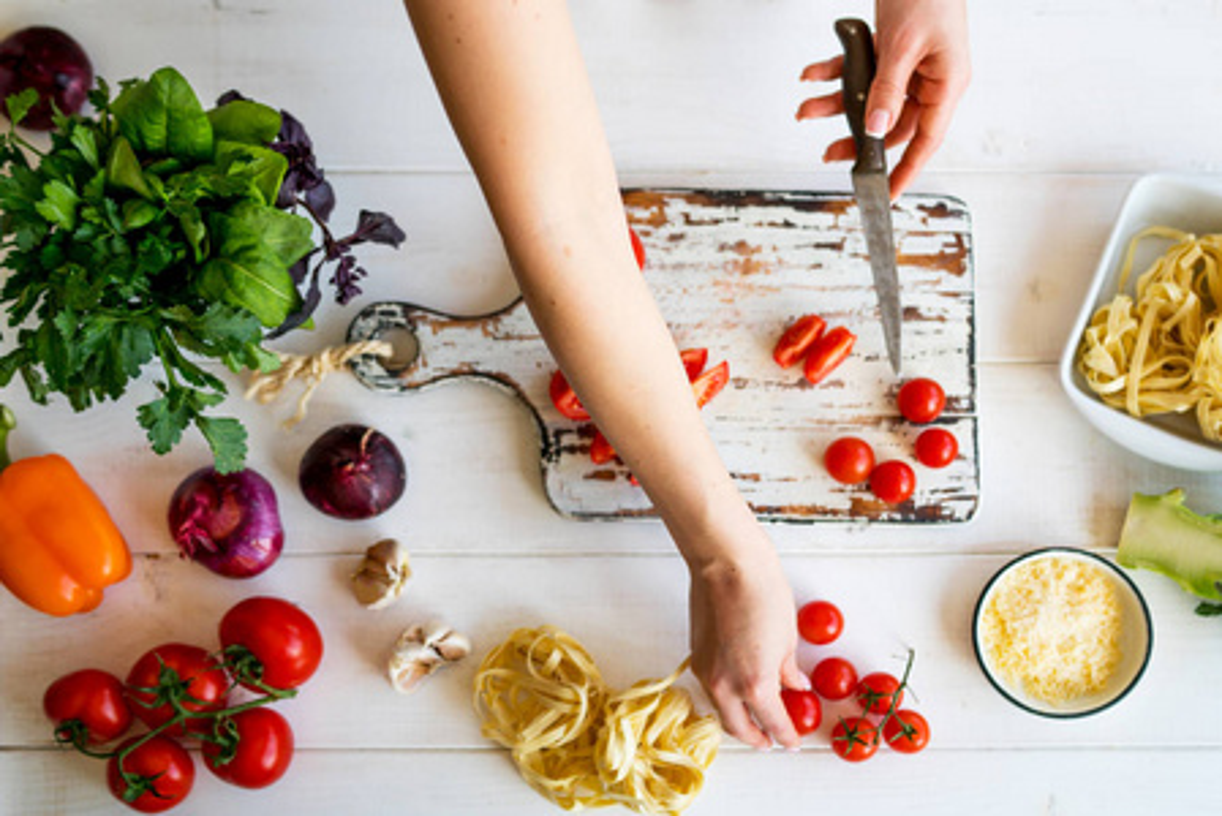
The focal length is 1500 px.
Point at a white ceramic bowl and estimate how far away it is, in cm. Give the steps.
Pixel: (1128, 640)
Endpoints: (975, 651), (1152, 632)
Apparent size = sqrt((1152 - 975)^2 + (651 - 632)^2) = 178 px
Actual size ≈ 11.7 cm
Distance from the camera = focal length * actual size / apparent size = 1500 * 11.7 / 178 = 98.6 cm
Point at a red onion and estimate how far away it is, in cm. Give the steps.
Pixel: (227, 520)
Endpoints: (175, 490), (278, 556)
Apparent size = sqrt((278 - 175)^2 + (556 - 490)^2) = 122 px
Actual size ≈ 8.0 cm
Distance from the camera = focal length * actual size / apparent size = 1500 * 8.0 / 122 = 98.4 cm
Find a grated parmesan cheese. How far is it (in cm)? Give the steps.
Pixel: (1054, 629)
Endpoints: (1043, 558), (1068, 700)
Apparent size = sqrt((1068 - 1043)^2 + (700 - 558)^2) = 144 px
Actual size ≈ 9.4 cm
Distance from the camera = focal length * actual size / apparent size = 1500 * 9.4 / 144 = 97.9 cm
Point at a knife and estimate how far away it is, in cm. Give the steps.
Pixel: (872, 180)
Endpoints: (850, 20), (896, 371)
Apparent size = sqrt((896 - 850)^2 + (371 - 20)^2) = 354 px
Actual size ≈ 21.5 cm
Distance from the camera = focal length * actual size / apparent size = 1500 * 21.5 / 354 = 91.1 cm
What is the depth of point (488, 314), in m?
1.012
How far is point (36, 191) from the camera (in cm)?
79.7
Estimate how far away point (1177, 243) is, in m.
0.990
